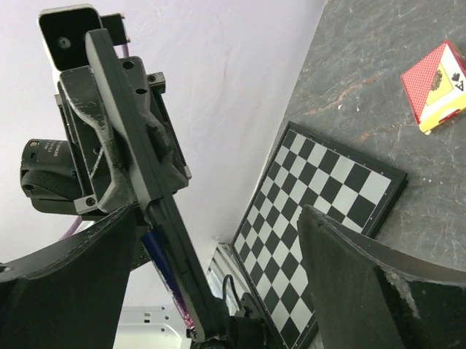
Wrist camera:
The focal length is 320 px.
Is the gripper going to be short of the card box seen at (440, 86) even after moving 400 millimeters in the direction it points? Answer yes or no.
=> No.
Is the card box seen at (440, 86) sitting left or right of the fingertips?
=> Right.
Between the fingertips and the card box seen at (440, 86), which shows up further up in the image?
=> The card box seen at (440, 86).
